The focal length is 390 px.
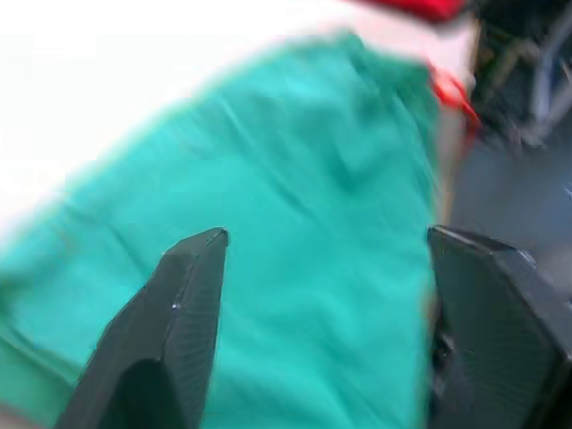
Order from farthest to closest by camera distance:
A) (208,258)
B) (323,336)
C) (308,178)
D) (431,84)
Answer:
(431,84)
(308,178)
(323,336)
(208,258)

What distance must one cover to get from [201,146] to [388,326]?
0.179 m

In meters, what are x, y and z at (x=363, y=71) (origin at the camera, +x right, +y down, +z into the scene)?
(0.075, -0.138, 0.368)

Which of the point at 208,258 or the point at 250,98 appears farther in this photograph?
the point at 250,98

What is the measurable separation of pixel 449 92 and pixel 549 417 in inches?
14.56

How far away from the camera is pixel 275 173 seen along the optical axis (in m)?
0.285

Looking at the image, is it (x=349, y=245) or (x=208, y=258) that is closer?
(x=208, y=258)

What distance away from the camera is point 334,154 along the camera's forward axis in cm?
30.0

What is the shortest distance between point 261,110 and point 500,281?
26.2 centimetres

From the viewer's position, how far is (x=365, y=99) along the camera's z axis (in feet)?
1.117

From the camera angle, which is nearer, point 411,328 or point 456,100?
point 411,328

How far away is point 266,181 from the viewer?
0.281 meters

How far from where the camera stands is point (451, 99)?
0.369 m

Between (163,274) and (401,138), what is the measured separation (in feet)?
0.939

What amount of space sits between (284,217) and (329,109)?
10.8 centimetres

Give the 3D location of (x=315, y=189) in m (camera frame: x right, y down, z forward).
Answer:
(0.022, -0.018, 0.284)

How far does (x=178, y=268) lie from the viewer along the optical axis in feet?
0.243

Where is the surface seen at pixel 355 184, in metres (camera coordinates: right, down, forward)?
(0.052, -0.023, 0.290)

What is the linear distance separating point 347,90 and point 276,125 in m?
0.082

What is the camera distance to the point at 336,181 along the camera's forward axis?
290 millimetres

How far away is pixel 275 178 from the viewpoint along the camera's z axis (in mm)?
283

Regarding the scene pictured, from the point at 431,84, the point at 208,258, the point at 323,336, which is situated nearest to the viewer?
the point at 208,258

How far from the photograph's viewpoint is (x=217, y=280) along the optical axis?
0.090 m
